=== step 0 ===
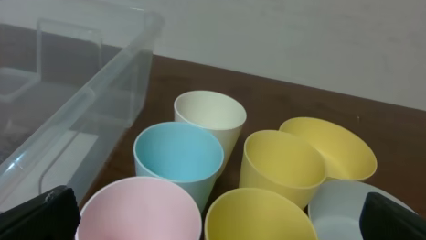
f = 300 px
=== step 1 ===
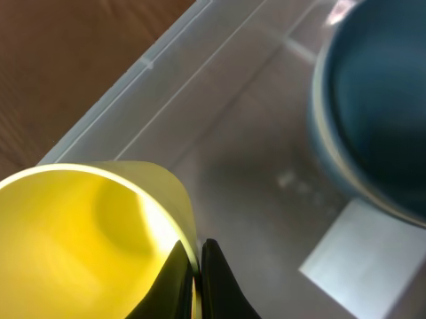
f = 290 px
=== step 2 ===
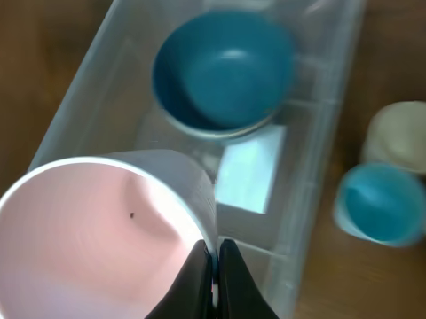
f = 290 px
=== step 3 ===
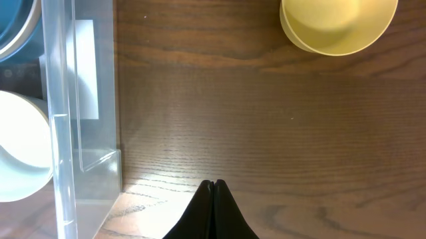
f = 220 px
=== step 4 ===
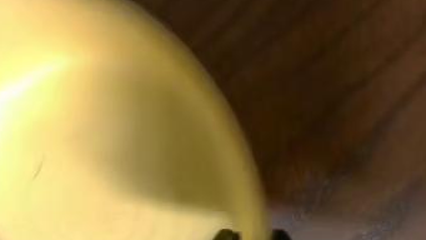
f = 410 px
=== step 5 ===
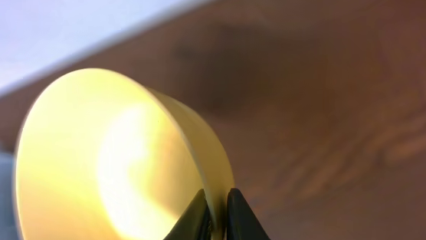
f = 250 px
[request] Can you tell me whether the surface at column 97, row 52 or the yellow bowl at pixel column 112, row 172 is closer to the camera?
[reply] the yellow bowl at pixel column 112, row 172
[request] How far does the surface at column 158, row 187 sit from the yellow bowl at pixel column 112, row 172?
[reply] 32 millimetres
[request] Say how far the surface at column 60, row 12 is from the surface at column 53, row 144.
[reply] 310 millimetres
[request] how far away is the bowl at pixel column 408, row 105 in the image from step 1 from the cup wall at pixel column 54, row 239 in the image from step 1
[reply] 274 millimetres
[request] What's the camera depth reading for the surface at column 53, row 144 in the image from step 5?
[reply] 138 millimetres
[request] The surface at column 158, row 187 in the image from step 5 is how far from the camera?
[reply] 145 millimetres
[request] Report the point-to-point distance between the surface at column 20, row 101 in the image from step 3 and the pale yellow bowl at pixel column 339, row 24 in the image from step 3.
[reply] 371 millimetres
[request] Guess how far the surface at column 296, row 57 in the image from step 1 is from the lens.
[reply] 288 millimetres
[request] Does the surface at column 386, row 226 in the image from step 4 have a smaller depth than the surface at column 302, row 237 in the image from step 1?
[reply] yes
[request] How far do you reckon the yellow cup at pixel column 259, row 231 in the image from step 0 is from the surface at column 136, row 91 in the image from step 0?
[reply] 231 millimetres
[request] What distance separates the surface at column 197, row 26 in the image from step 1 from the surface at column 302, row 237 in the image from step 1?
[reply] 191 millimetres
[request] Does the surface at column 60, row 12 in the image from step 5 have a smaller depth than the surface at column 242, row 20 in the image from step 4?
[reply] no
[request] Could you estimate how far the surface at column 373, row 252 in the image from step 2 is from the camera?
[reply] 328 millimetres
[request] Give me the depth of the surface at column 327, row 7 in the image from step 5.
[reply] 373 millimetres
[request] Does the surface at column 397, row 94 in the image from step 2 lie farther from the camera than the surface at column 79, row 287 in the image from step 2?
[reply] yes
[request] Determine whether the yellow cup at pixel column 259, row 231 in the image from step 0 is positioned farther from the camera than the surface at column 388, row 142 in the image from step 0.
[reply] no
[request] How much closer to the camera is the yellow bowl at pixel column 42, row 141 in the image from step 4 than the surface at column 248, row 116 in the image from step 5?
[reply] 217 millimetres
